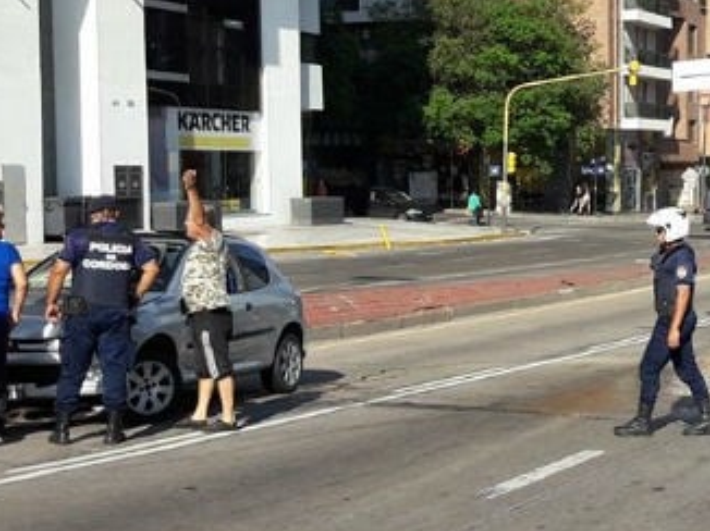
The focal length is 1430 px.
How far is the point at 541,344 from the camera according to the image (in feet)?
57.4

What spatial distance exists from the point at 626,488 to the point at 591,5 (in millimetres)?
64357

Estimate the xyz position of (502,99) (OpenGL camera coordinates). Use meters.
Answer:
(6.55, 7.42, -63.31)

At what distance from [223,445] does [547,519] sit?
11.0 ft

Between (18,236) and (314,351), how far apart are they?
20540mm

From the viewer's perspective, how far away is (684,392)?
507 inches

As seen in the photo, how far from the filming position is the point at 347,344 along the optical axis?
699 inches

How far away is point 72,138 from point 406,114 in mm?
29134

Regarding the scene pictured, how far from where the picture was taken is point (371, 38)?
70.1 m

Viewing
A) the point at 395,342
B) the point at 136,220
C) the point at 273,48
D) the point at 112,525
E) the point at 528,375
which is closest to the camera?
the point at 112,525

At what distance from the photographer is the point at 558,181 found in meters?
71.7

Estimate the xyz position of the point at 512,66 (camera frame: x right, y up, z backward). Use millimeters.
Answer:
(6996, 8826, -62944)

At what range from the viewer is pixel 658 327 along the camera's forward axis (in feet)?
32.6

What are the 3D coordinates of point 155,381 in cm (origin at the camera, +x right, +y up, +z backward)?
(-157, -93, -1150)

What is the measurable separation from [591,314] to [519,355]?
6.02m

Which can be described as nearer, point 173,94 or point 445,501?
point 445,501

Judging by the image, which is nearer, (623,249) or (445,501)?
(445,501)

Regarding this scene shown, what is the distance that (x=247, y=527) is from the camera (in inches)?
302

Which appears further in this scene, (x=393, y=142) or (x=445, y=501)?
(x=393, y=142)

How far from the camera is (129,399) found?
37.1 feet

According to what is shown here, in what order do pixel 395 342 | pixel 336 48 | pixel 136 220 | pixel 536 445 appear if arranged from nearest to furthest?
pixel 536 445, pixel 395 342, pixel 136 220, pixel 336 48

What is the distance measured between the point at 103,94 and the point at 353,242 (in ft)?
28.5

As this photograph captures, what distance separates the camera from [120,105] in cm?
3970
